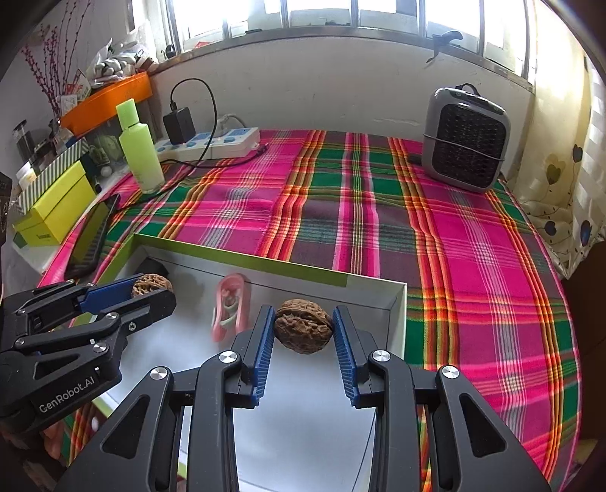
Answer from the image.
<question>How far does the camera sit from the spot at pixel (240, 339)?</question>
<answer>3.5 in.</answer>
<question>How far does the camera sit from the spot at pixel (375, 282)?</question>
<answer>5.5 in.</answer>
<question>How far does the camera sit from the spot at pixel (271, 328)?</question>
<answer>4.1 in.</answer>
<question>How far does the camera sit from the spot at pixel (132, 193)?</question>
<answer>12.3 in.</answer>
